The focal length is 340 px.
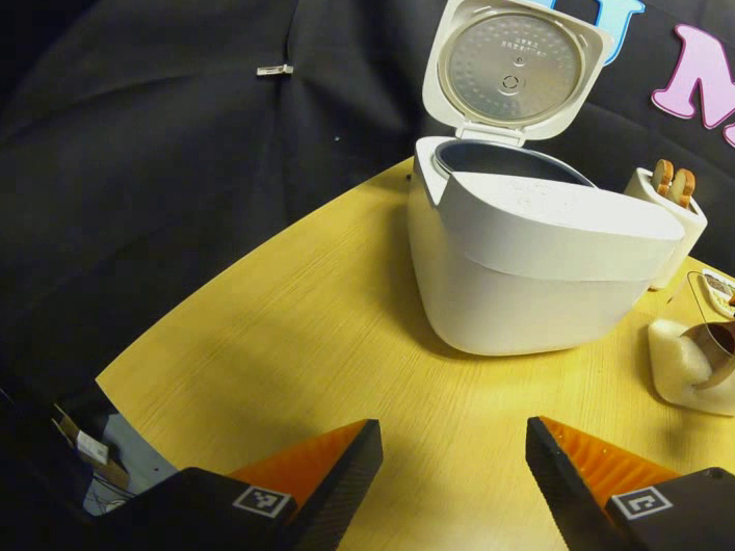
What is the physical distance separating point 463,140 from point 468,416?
37.2cm

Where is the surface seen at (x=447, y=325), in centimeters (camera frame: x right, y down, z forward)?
(7.0, 5.1, 28.7)

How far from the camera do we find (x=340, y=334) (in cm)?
34.2

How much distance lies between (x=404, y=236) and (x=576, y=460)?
434 millimetres

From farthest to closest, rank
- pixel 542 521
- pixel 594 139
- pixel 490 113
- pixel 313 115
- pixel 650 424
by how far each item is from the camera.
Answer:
pixel 313 115 > pixel 594 139 > pixel 490 113 > pixel 650 424 > pixel 542 521

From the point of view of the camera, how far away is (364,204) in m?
0.57

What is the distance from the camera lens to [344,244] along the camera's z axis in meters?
0.47

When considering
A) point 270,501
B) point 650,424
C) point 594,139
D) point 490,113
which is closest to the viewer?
point 270,501

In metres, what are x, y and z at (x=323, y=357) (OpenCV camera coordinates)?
(-0.046, 0.090, 0.318)

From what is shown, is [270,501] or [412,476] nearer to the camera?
[270,501]

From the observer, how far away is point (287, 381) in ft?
0.96

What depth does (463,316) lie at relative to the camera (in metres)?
0.27

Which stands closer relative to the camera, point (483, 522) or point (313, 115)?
point (483, 522)

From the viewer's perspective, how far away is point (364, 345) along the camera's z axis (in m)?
0.33

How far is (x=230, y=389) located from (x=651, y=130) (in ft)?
2.89

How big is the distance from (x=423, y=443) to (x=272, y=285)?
0.26 meters

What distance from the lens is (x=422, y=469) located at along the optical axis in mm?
225

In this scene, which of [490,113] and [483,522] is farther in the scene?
[490,113]

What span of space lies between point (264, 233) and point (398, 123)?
0.51 metres

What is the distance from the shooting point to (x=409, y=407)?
27.5 cm

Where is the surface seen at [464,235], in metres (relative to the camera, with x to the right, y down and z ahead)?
(0.066, -0.032, 0.222)

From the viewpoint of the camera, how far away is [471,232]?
0.21 metres

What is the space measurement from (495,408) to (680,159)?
0.72 meters
